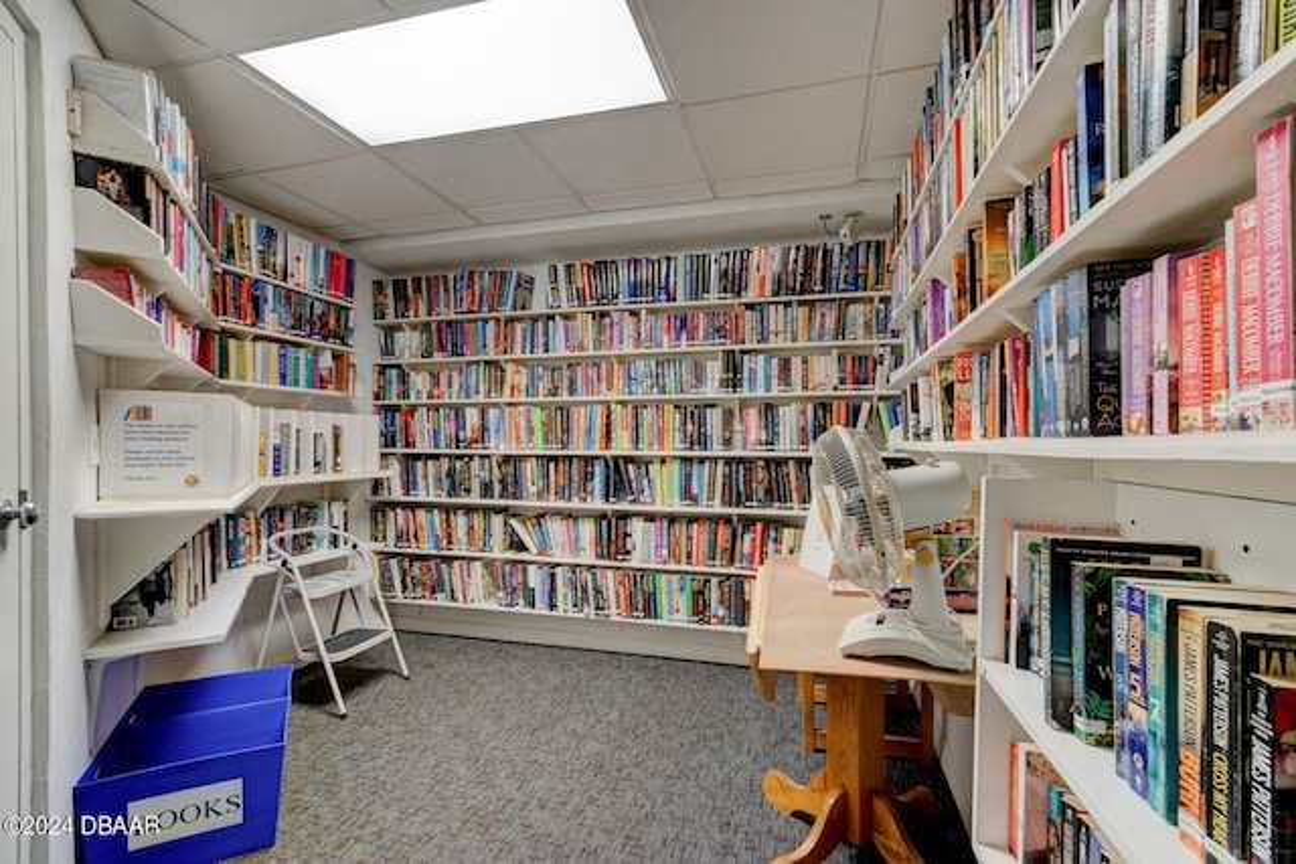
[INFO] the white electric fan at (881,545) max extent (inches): 16.1
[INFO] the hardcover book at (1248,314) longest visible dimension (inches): 7.9
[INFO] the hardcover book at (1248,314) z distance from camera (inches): 23.1
